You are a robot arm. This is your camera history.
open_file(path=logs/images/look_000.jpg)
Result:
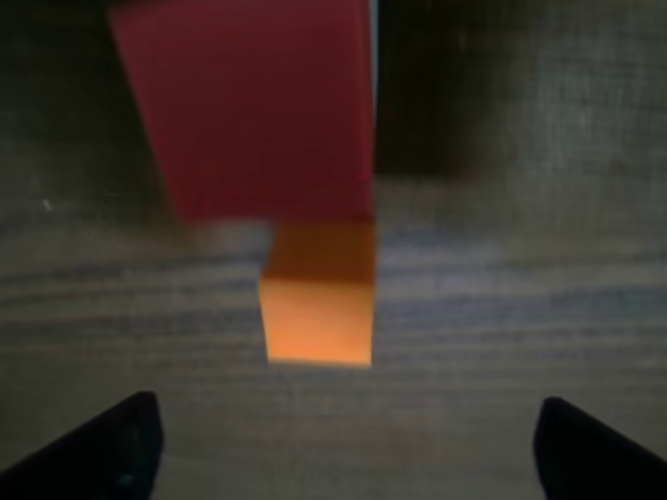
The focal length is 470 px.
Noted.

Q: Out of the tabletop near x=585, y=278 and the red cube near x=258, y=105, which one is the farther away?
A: the tabletop
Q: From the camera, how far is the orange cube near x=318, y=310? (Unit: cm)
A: about 10.1 centimetres
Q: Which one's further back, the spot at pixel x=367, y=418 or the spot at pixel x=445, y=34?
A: the spot at pixel x=367, y=418
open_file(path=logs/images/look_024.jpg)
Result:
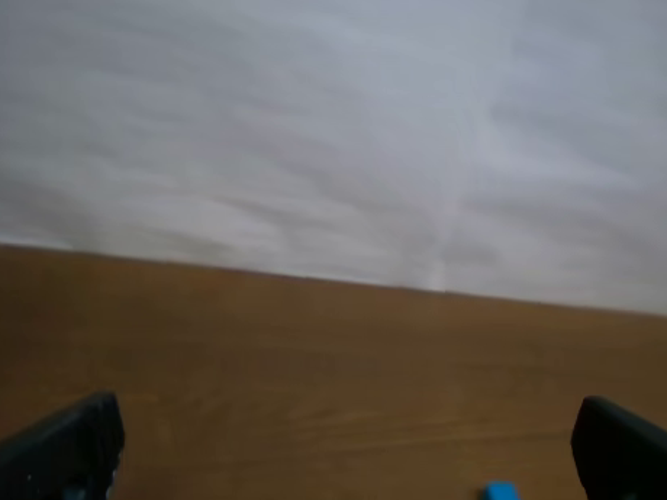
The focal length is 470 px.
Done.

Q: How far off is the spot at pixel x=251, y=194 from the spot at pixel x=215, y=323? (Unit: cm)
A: about 19.1 centimetres
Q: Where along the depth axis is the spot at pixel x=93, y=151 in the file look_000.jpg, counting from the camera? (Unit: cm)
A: about 11.5 centimetres
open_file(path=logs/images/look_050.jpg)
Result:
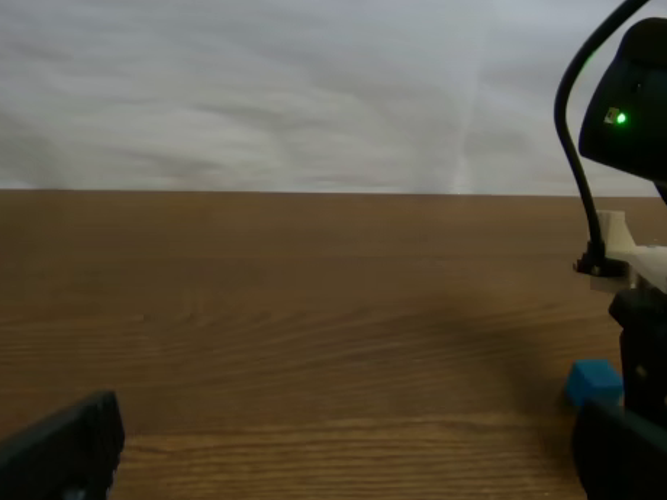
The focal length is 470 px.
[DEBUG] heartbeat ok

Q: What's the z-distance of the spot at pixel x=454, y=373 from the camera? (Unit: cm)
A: about 35.5 centimetres
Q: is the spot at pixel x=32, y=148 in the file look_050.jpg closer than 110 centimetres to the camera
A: yep
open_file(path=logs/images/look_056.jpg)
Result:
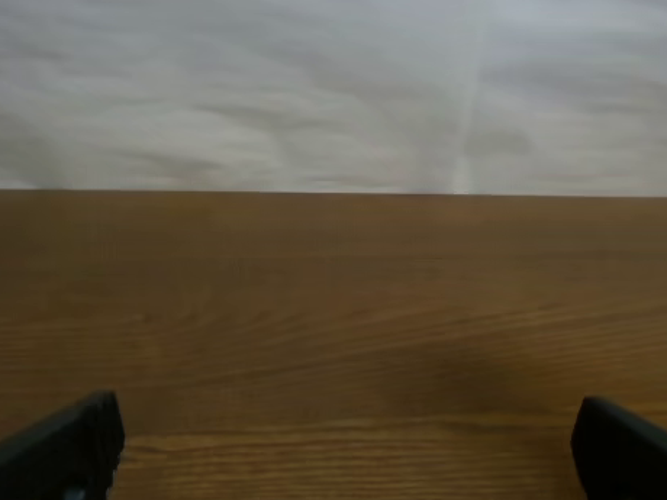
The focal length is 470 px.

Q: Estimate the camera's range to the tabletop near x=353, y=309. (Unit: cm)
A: about 41.9 centimetres
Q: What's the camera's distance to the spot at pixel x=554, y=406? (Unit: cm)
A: about 33.1 centimetres
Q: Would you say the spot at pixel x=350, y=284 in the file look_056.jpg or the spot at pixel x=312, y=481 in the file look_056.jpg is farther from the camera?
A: the spot at pixel x=350, y=284 in the file look_056.jpg
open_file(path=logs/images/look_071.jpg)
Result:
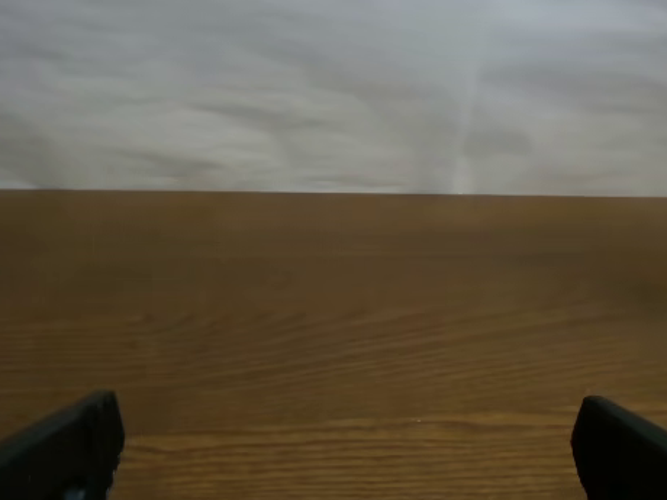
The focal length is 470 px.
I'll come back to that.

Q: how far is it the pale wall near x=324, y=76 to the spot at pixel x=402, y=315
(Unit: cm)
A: about 32.1 centimetres
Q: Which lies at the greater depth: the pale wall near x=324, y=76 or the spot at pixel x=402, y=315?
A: the pale wall near x=324, y=76
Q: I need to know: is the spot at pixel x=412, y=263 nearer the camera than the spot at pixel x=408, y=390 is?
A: nope
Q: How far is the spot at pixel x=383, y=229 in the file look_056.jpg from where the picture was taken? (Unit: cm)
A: about 55.7 centimetres
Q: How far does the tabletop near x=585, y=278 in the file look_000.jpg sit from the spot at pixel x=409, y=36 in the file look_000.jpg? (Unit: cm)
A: about 8.0 centimetres
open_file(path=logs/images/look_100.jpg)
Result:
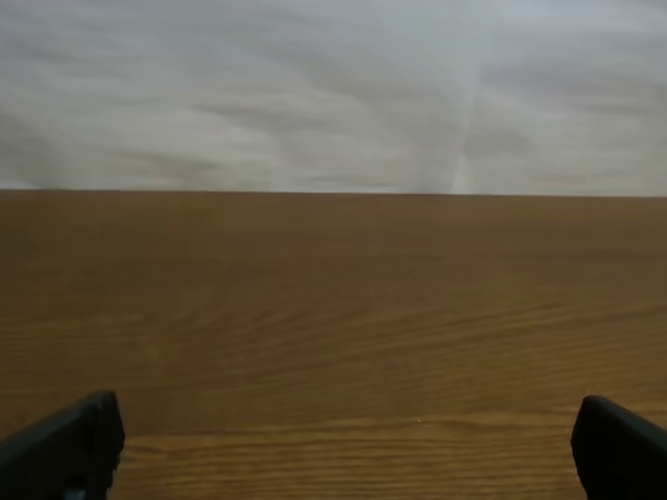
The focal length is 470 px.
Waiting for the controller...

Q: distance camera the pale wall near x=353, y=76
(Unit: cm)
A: about 57.6 centimetres
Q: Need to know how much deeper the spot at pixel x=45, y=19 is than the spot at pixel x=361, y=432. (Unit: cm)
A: about 20.6 centimetres
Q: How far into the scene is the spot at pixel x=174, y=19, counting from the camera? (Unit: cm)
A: about 52.5 centimetres
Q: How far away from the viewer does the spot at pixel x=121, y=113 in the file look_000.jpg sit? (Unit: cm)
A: about 10.9 centimetres
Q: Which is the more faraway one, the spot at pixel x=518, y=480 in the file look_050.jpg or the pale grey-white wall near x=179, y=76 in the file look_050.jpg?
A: the pale grey-white wall near x=179, y=76 in the file look_050.jpg
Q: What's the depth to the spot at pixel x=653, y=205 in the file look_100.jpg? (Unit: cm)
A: about 67.8 centimetres
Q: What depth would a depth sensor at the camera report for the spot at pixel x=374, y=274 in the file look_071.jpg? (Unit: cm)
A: about 47.1 centimetres
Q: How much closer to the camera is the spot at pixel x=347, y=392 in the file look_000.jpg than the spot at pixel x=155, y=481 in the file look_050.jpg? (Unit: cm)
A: 10.4 centimetres
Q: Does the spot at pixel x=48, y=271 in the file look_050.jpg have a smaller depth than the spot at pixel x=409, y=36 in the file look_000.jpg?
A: nope
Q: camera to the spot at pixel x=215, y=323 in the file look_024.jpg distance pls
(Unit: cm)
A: about 61.3 centimetres
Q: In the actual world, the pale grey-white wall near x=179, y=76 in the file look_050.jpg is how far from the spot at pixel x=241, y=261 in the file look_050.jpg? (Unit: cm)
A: about 24.6 centimetres
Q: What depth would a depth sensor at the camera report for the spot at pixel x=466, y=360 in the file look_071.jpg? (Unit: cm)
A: about 36.9 centimetres
